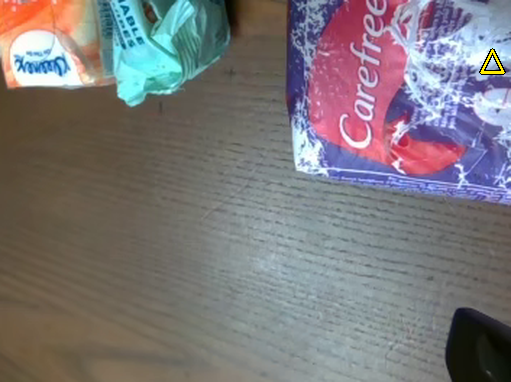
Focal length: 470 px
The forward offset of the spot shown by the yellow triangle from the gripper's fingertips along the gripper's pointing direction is 4.0 centimeters.
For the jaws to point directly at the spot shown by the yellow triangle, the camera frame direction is up.
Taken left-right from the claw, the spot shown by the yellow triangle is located 6.9 centimeters right.
